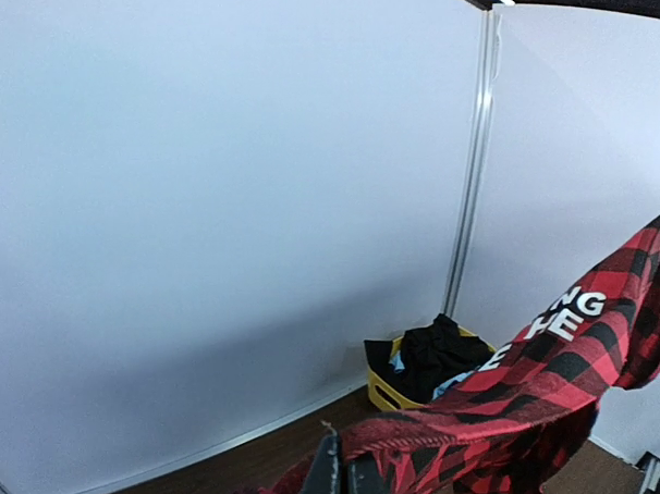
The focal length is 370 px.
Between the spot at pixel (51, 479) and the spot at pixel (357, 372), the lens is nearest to the spot at pixel (51, 479).
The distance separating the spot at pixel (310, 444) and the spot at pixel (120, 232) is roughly 55.2 centimetres.
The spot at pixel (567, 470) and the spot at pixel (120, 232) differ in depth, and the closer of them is the spot at pixel (120, 232).
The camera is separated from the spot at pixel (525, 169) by 77.6 centimetres.
